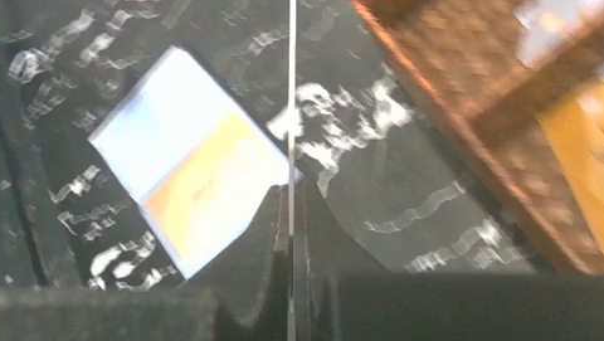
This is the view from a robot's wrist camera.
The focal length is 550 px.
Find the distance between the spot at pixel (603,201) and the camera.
269 mm
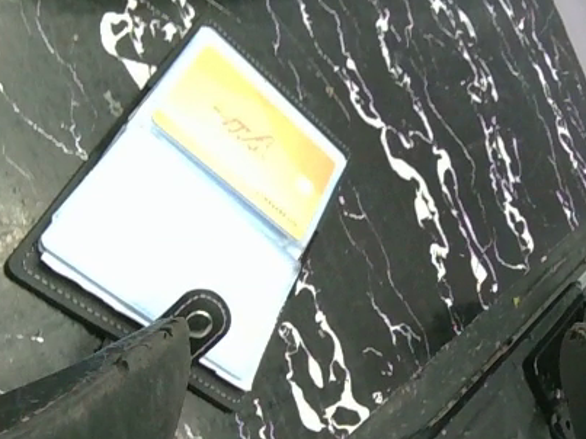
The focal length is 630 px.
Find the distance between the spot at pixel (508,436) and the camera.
377 mm
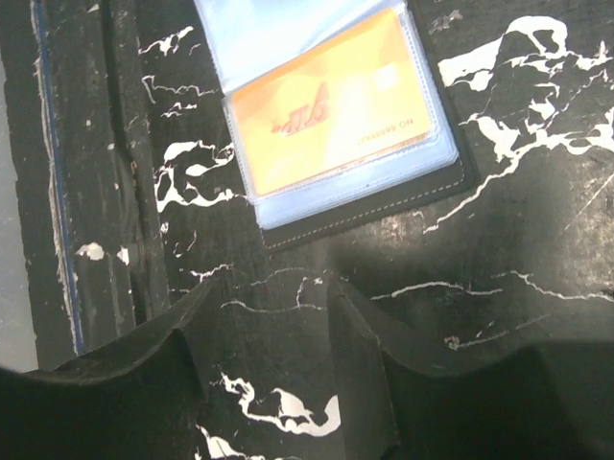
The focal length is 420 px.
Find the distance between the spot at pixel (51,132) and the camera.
295 mm
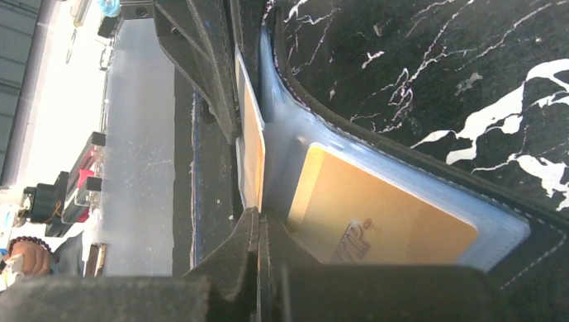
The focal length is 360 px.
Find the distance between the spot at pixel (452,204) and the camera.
100 mm
